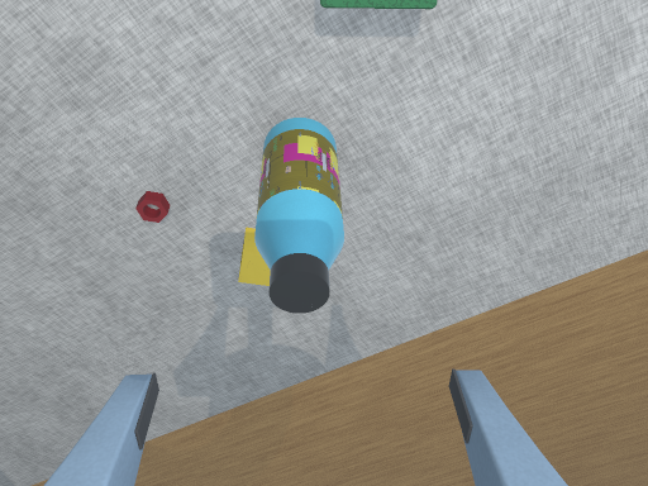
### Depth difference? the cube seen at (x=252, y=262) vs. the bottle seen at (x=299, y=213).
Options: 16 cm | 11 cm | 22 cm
11 cm

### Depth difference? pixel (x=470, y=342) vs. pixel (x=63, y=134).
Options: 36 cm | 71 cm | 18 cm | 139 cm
139 cm

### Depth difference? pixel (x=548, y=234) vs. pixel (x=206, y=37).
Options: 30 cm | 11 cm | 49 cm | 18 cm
11 cm

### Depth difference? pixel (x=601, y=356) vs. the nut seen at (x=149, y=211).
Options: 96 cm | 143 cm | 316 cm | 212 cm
143 cm

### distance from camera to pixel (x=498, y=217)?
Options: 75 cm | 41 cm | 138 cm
41 cm

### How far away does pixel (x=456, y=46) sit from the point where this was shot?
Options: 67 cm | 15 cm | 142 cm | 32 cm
32 cm

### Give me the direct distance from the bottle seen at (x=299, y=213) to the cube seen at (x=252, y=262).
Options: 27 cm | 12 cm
12 cm

